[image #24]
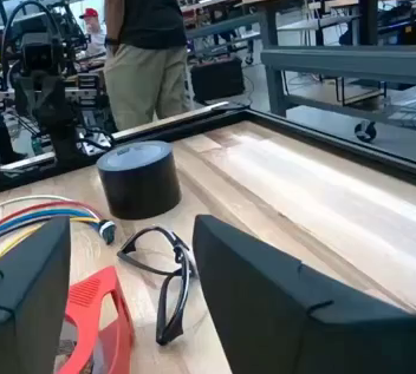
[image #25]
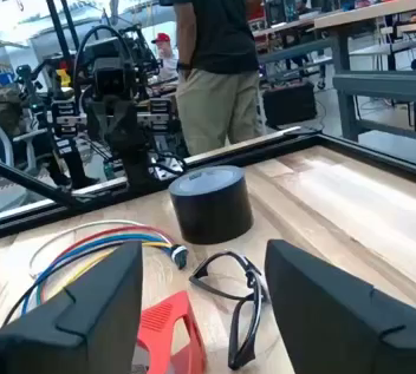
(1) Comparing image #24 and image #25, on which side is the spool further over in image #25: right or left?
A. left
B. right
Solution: B
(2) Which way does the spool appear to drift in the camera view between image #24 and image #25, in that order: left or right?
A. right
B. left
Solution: A
